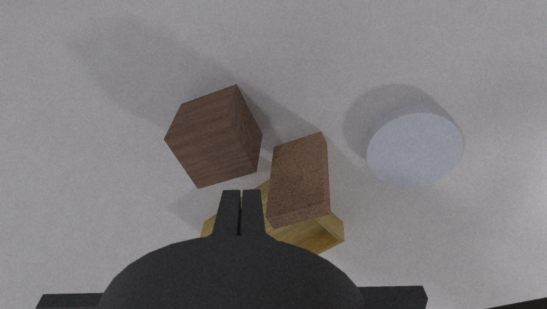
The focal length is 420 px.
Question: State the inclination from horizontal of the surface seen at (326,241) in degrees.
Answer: 90°

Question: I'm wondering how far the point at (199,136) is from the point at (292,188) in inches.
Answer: 2 inches

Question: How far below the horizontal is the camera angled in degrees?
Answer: 53°

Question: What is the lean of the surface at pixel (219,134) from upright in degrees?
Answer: 90°

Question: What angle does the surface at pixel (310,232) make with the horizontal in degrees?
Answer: 0°

